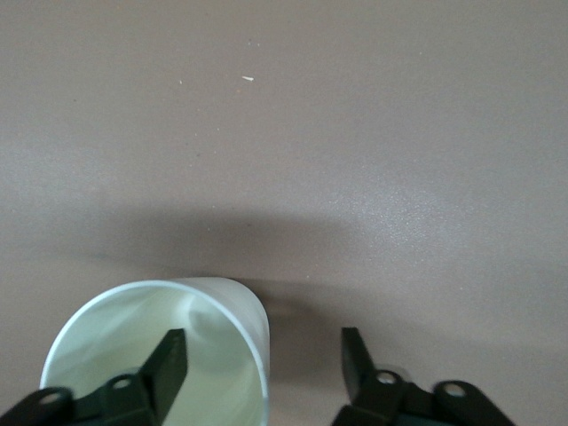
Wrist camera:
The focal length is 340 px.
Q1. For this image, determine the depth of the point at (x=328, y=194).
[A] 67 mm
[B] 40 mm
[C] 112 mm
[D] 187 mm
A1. D

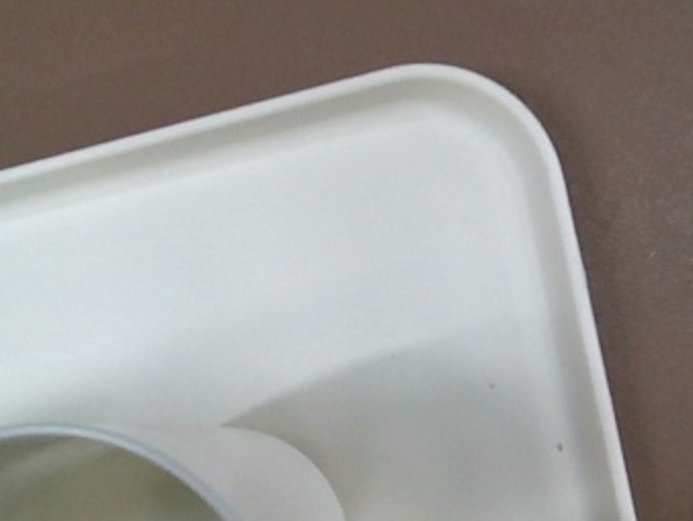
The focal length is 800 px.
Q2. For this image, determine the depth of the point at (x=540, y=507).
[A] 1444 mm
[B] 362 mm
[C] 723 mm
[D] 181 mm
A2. D

